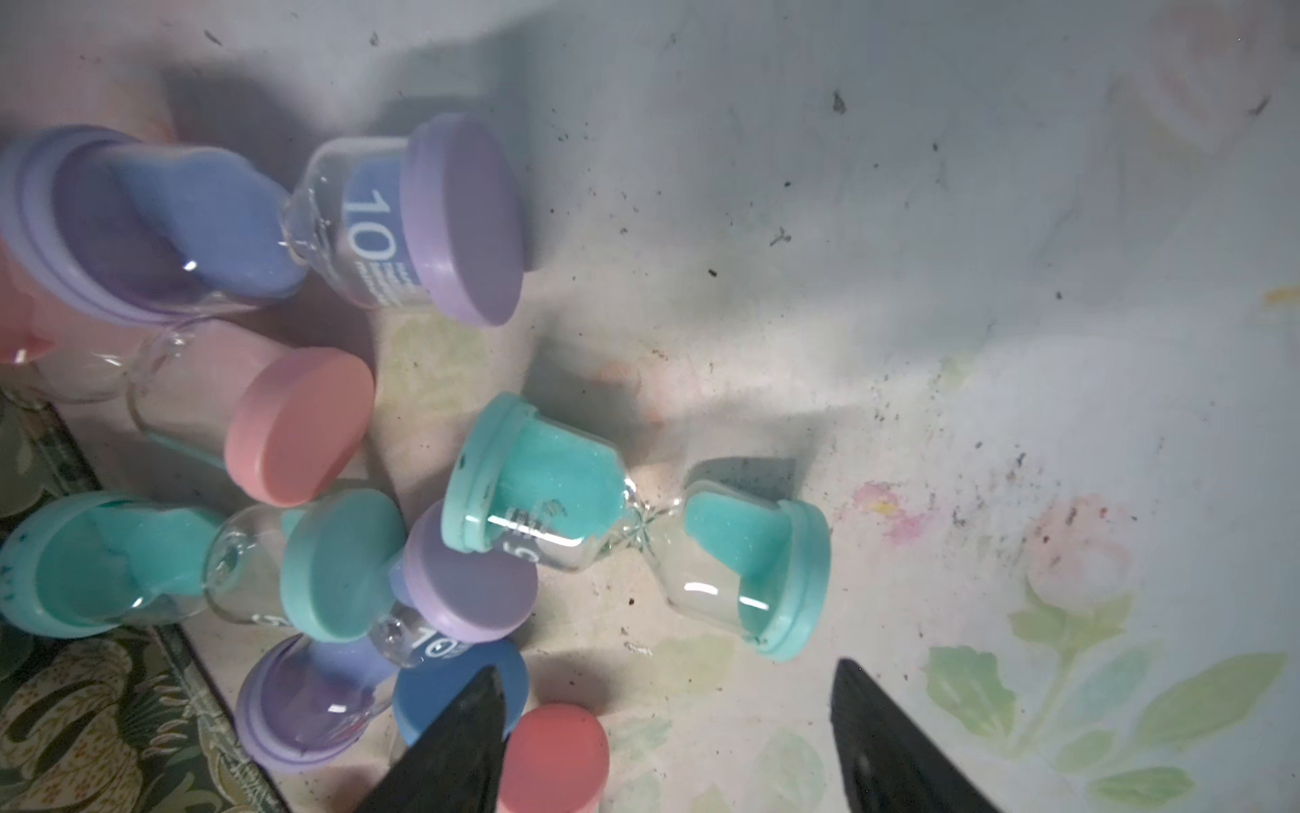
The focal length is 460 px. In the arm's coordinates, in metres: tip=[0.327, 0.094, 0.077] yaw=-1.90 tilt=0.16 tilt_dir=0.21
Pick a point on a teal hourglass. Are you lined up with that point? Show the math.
Teal hourglass: pixel (634, 528)
Spot straight below the gripper: (671, 505)
Error right in the picture ≈ -0.014 m
Error up in the picture ≈ -0.010 m
Picture right, in the arm's axes = (cos(yaw), sin(yaw)) = (cos(-1.90), sin(-1.90)) = (-0.323, -0.946)
Picture up, in the arm's axes = (-sin(yaw), cos(yaw)) = (0.946, -0.323)
Move = error right × picture right + error up × picture up = -0.014 × (-0.323, -0.946) + (-0.010) × (0.946, -0.323) = (-0.005, 0.016) m
Goal = tip + move = (0.327, 0.094) + (-0.005, 0.016) = (0.322, 0.110) m
Distance to move = √((-0.005)² + 0.016²) = 0.017 m
Lined up (within 0.02 m)? 0.017 < 0.02, so yes
